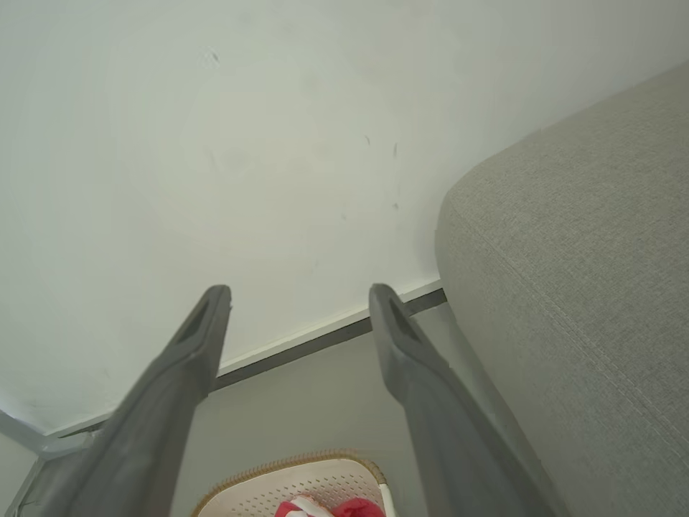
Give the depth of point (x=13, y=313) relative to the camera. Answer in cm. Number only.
65.4
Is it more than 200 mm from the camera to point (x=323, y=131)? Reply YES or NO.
YES.
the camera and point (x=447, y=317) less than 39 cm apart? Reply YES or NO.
NO.
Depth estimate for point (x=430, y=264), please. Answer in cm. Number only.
67.7
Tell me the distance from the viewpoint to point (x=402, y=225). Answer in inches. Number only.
24.9
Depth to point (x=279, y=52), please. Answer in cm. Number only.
48.5
